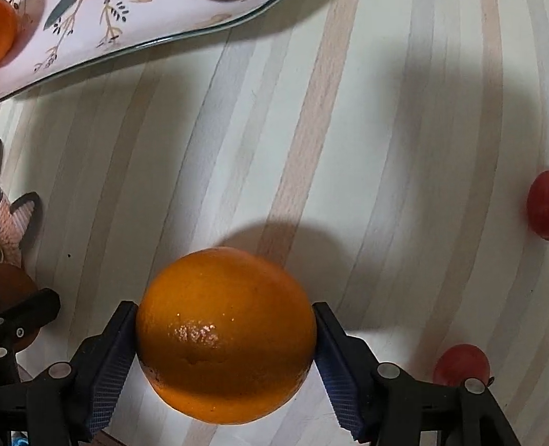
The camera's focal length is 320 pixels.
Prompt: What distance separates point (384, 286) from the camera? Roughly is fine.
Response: 126 millimeters.

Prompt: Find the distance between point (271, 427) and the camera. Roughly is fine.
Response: 131 millimeters.

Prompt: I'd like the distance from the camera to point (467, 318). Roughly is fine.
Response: 120 millimeters.

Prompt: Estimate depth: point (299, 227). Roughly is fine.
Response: 131 millimeters.

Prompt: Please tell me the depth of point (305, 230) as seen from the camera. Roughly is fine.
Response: 130 millimeters.

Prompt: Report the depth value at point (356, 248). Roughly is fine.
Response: 128 millimeters.

